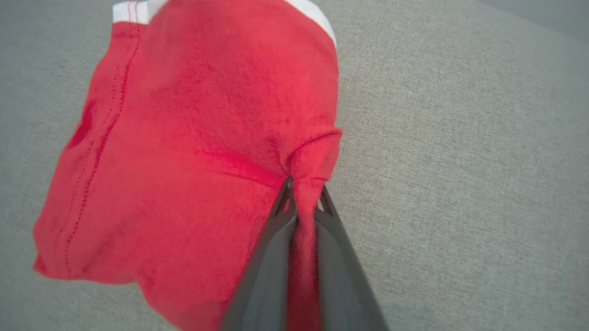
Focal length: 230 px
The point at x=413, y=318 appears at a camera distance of 13.8 cm.
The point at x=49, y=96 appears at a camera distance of 16.7 cm.
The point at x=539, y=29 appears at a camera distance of 22.2 cm.
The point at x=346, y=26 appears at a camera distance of 19.5 cm.
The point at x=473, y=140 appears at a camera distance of 16.8 cm.
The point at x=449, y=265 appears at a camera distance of 14.5 cm.
